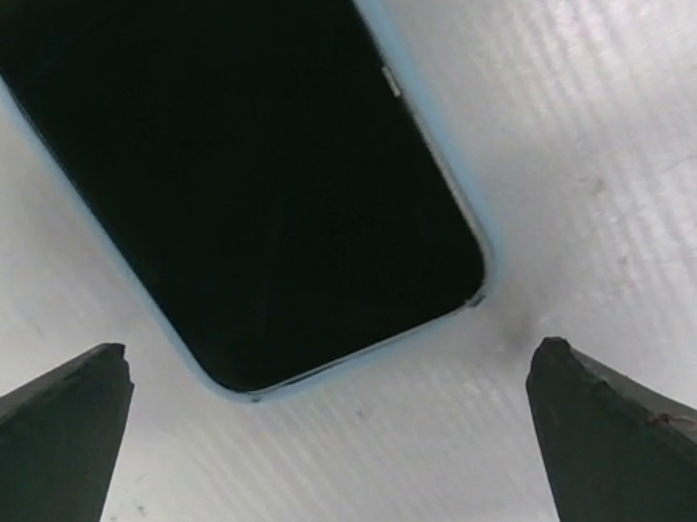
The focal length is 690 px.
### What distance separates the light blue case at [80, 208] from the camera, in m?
The camera sees the light blue case at [80, 208] at a depth of 0.162 metres.

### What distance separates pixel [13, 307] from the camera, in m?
The camera sees pixel [13, 307] at a depth of 0.173 metres.

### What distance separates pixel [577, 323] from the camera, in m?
The camera sees pixel [577, 323] at a depth of 0.158 metres.

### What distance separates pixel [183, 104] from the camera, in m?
The camera sees pixel [183, 104] at a depth of 0.144 metres.

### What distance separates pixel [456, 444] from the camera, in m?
The camera sees pixel [456, 444] at a depth of 0.172 metres.

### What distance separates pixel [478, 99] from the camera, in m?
The camera sees pixel [478, 99] at a depth of 0.144 metres.

